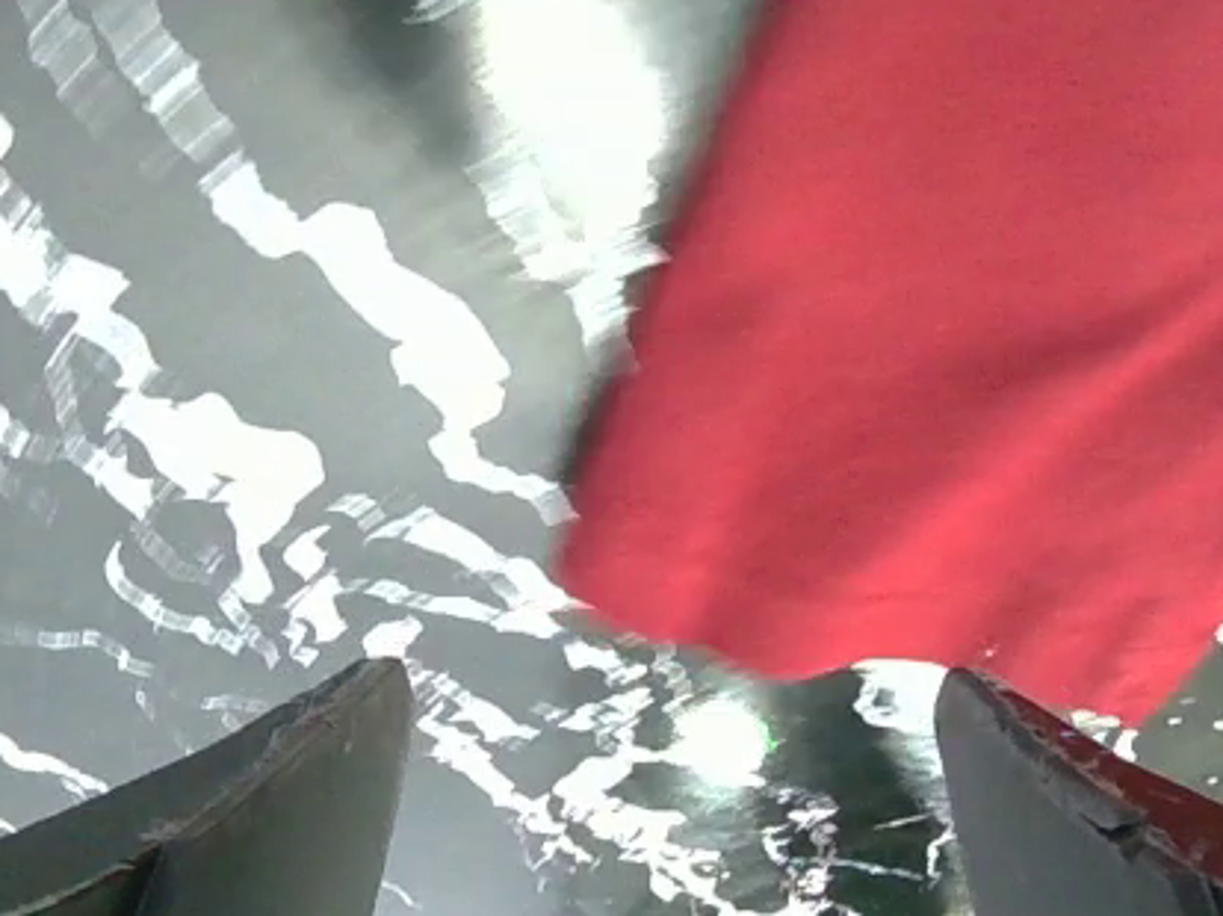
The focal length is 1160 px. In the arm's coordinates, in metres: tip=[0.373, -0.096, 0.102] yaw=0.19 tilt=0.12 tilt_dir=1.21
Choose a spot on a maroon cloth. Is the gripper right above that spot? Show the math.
Maroon cloth: at (1159, 202)
Spot straight below the gripper: (648, 316)
Error right in the image ≈ 0.086 m
Error up in the image ≈ 0.025 m
Image right, in the arm's axes = (cos(yaw), sin(yaw)) = (cos(0.19), sin(0.19)) = (0.982, 0.189)
Image up, in the arm's axes = (-sin(yaw), cos(yaw)) = (-0.189, 0.982)
Move = error right × image right + error up × image up = 0.086 × (0.982, 0.189) + 0.025 × (-0.189, 0.982) = (0.080, 0.041) m
Target = tip + move = (0.373, -0.096) + (0.080, 0.041) = (0.453, -0.055) m
Distance to move = √(0.080² + 0.041²) = 0.090 m
Lined up (within 0.02 m)? 0.090 ≥ 0.02, so no
